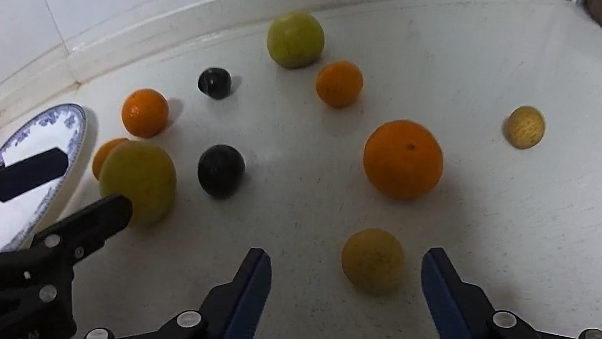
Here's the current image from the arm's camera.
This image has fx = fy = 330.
Please work out how wide the small yellow fruit is. (Unit: centimetres) Answer in JSON.
=> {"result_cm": 2.7}
So how far away from us is the small yellow fruit in this picture? (Unit: centimetres) Answer in JSON.
=> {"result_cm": 13.2}
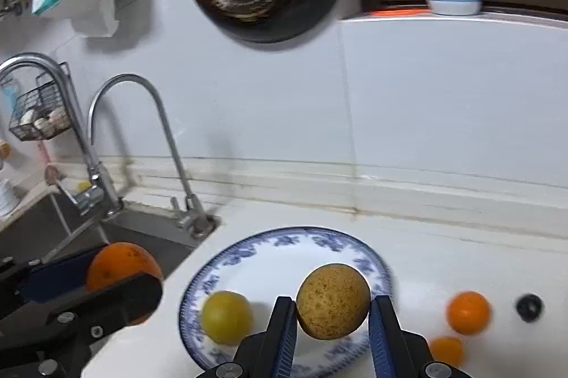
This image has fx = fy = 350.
Please work out how wide the speckled yellow-brown fruit at x=333, y=302 is. (Unit: centimetres) Answer in JSON.
=> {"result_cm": 2.5}
So how far away from us is the yellow fruit at x=225, y=317 in this picture? (Unit: centimetres) Answer in JSON.
=> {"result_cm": 28.2}
